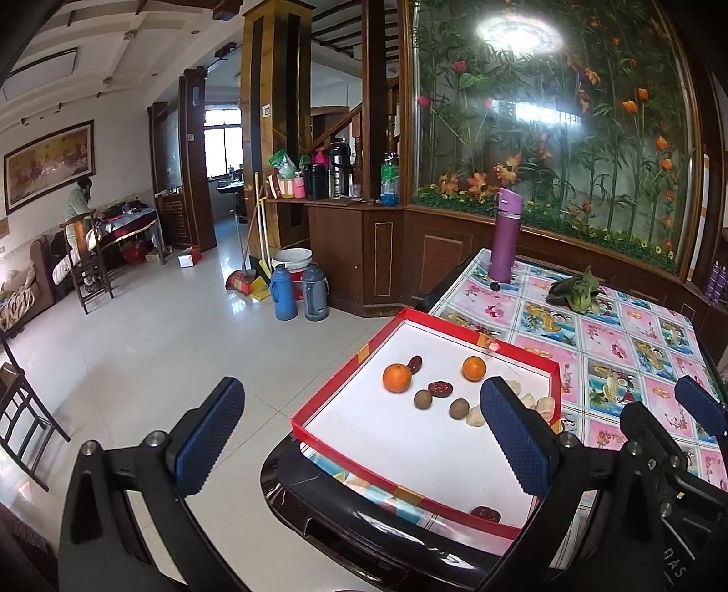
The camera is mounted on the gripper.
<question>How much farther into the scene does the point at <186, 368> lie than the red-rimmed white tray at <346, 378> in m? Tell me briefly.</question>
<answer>Estimated 1.04 m.</answer>
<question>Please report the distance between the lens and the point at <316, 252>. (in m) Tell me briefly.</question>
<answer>Roughly 1.85 m from the viewpoint.</answer>
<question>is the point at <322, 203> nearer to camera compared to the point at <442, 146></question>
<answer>No.</answer>
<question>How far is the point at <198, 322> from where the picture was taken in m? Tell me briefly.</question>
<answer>1.80 m from the camera.</answer>
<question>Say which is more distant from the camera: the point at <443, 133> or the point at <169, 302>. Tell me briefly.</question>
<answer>The point at <169, 302>, I'd say.</answer>
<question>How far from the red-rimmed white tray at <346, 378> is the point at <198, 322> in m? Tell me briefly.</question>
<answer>Roughly 1.88 m in a straight line.</answer>
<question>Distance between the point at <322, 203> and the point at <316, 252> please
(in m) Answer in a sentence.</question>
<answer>They're about 0.36 m apart.</answer>
